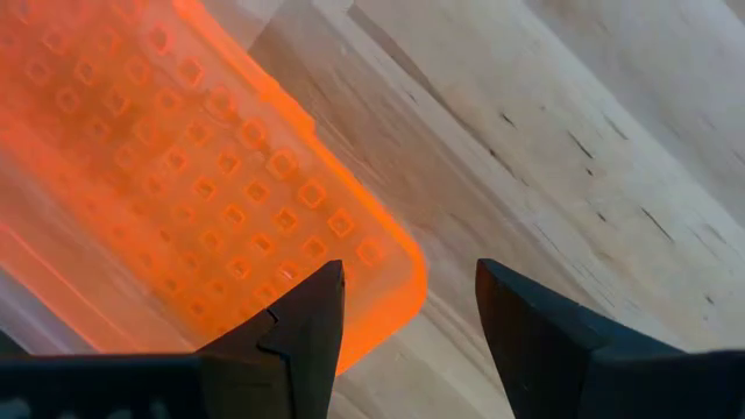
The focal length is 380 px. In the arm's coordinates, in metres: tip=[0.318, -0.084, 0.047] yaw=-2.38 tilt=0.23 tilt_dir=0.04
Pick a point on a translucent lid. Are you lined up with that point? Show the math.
Translucent lid: pixel (182, 203)
Spot straight below the gripper: (427, 229)
Error right in the image: about -0.108 m
Error up in the image: about 0.009 m
Image right, in the arm's axes = (cos(yaw), sin(yaw)) = (cos(-2.38), sin(-2.38)) = (-0.724, -0.690)
Image up, in the arm's axes = (-sin(yaw), cos(yaw)) = (0.690, -0.724)
Move = error right * image right + error up * image up = -0.108 * (-0.724, -0.690) + 0.009 * (0.690, -0.724) = (0.084, 0.068) m
New position = tip + move = (0.318, -0.084) + (0.084, 0.068) = (0.402, -0.016) m
Distance to move = sqrt(0.084^2 + 0.068^2) = 0.108 m
Lined up (within 0.02 m)? 0.108 >= 0.02, so no
